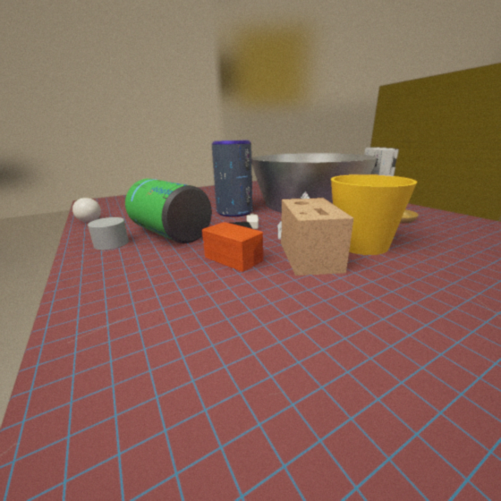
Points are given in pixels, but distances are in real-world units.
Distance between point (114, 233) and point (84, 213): 14.0 centimetres
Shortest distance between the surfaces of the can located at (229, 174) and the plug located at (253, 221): 2.7 centimetres
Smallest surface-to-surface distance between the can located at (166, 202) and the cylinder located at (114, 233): 1.6 centimetres
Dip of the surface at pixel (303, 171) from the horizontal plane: 76°
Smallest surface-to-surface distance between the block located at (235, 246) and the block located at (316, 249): 2.8 centimetres
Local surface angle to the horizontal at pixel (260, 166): 76°
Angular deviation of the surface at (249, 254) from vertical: 0°
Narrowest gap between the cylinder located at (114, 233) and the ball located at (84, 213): 9.7 centimetres
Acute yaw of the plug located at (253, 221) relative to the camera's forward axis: 1°
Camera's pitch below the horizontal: 23°
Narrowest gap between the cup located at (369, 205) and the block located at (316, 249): 0.7 centimetres
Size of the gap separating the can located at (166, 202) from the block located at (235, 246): 4.7 centimetres
